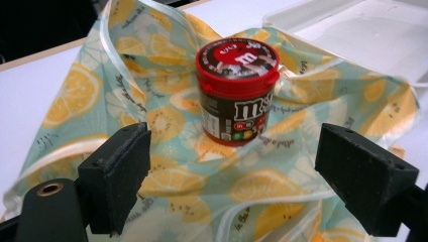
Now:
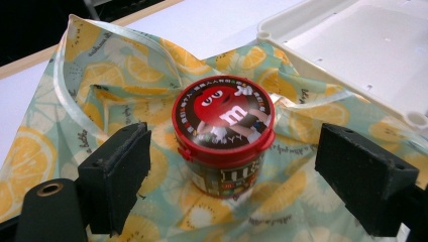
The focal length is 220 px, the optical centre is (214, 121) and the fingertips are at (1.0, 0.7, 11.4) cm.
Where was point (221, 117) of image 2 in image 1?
[236, 58]
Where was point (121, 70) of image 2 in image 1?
[145, 46]
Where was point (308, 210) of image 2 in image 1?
[308, 138]
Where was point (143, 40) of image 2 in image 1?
[170, 13]
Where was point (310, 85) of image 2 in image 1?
[308, 57]
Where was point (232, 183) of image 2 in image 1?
[243, 122]
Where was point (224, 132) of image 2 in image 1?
[239, 68]
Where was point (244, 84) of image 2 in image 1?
[254, 41]
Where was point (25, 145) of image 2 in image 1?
[77, 76]
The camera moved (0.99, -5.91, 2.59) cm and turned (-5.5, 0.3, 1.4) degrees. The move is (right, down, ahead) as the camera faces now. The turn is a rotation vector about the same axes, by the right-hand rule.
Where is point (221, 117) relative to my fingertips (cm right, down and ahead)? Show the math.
Match in image 1: (236, 58)
Lens distortion: small
With the camera's turn undone = (236, 58) rotated by (5.5, -0.3, -1.4) degrees = (234, 34)
Disparity in y = 34 − 117 = -83 px
Pixels from centre = 34 − 121 = -87 px
Depth = (focal length × move down − pixels from centre × move ahead) / disparity = (220 × (-5.91) − (-87) × 2.59) / (-83) = (-1300.2 − (-225.33)) / (-83) = -1074.87 / (-83) = 13.0 cm
Right of the camera = (x − centre x) × depth / focal length = (221 − 214) × 13.0 / 220 = 0.4 cm
Down from the camera = (y − centre y) × depth / focal length = (117 − 121) × 13.0 / 220 = -0.2 cm
Offset = (right, down, depth) − fingertips = (0.4, -0.2, 13.0) − (1.0, 0.7, 11.4) = (-0.6, -0.9, 1.6) cm
Would closing now pinch that exact spot? no
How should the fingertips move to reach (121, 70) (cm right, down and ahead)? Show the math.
Match in image 1: (145, 46)
Lens distortion: small
With the camera's turn undone = (145, 46) rotated by (5.5, -0.3, -1.4) degrees = (139, 23)
Disparity in y = 23 − 70 = -47 px
Pixels from centre = 23 − 121 = -98 px
Depth = (focal length × move down − pixels from centre × move ahead) / disparity = (220 × (-5.91) − (-98) × 2.59) / (-47) = (-1300.2 − (-253.82)) / (-47) = -1046.38 / (-47) = 22.3 cm
Right of the camera = (x − centre x) × depth / focal length = (121 − 214) × 22.3 / 220 = -9.4 cm
Down from the camera = (y − centre y) × depth / focal length = (70 − 121) × 22.3 / 220 = -5.2 cm
Offset = (right, down, depth) − fingertips = (-9.4, -5.2, 22.3) − (1.0, 0.7, 11.4) = (-10.4, -5.9, 10.9) cm
Would closing now pinch that exact spot? no
